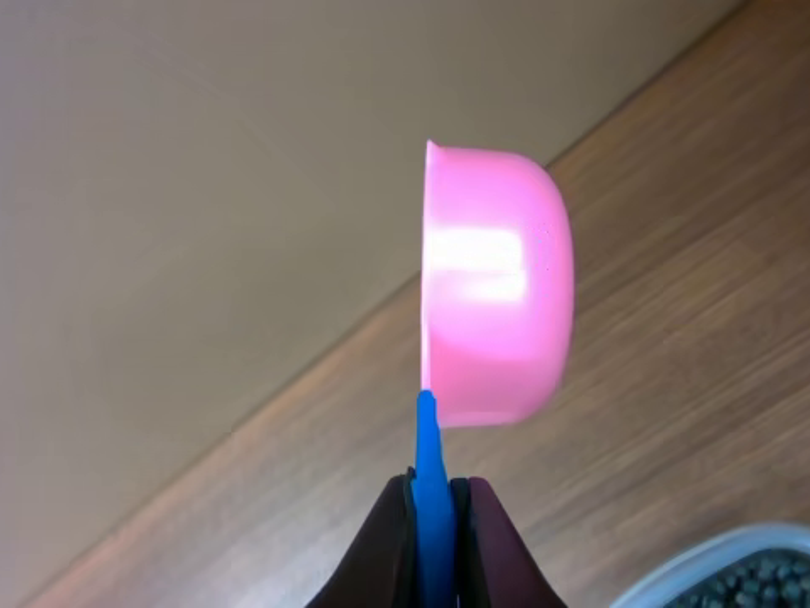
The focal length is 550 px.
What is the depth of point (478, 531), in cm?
7.2
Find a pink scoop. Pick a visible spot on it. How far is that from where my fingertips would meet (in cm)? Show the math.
Where the fingertips would meet: at (440, 504), depth ≈ 9.5 cm
Pink scoop: at (498, 264), depth ≈ 10.8 cm
Forward = object depth − fingertip depth = 10.8 − 9.5 = 1.3 cm
Right of the fingertips ≈ 1.1 cm
Down from the fingertips ≈ -4.2 cm
Distance = √(forward² + right² + down²) = √(1.3² + 1.1² + (-4.2)²) = 4.5 cm
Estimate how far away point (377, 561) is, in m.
0.064
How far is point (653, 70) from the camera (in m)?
0.442
